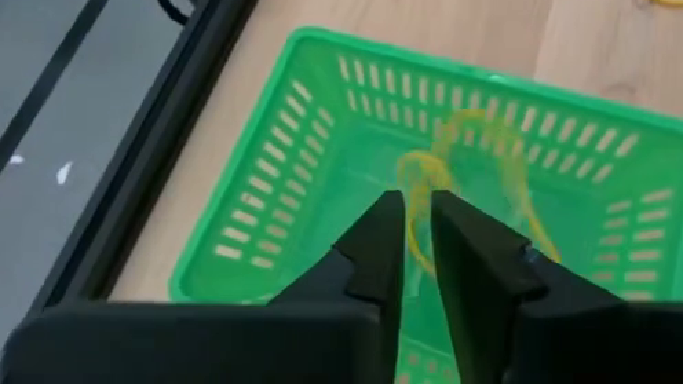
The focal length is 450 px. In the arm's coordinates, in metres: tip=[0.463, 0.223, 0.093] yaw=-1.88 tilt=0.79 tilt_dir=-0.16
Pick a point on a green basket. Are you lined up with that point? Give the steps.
Green basket: pixel (361, 97)
Spot straight below the gripper: (433, 271)
Error right in the image ≈ -0.027 m
Error up in the image ≈ 0.070 m
Image right, in the arm's axes = (cos(yaw), sin(yaw)) = (cos(-1.88), sin(-1.88)) = (-0.304, -0.953)
Image up, in the arm's axes = (-sin(yaw), cos(yaw)) = (0.953, -0.304)
Move = error right × image right + error up × image up = -0.027 × (-0.304, -0.953) + 0.070 × (0.953, -0.304) = (0.075, 0.004) m
Target = tip + move = (0.463, 0.223) + (0.075, 0.004) = (0.538, 0.227) m
Length of the move = √(0.075² + 0.004²) = 0.075 m
Lined up (within 0.02 m)? 0.075 ≥ 0.02, so no
